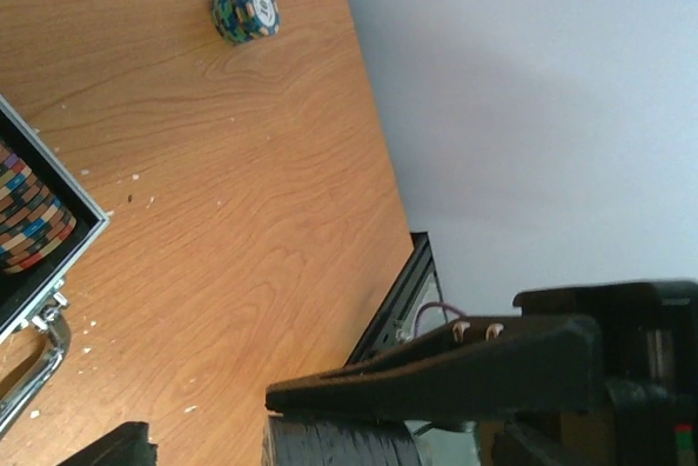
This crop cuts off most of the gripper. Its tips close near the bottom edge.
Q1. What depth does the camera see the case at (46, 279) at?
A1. The case at (46, 279) sits about 209 millimeters away.

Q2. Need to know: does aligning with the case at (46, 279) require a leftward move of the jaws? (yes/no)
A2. Yes

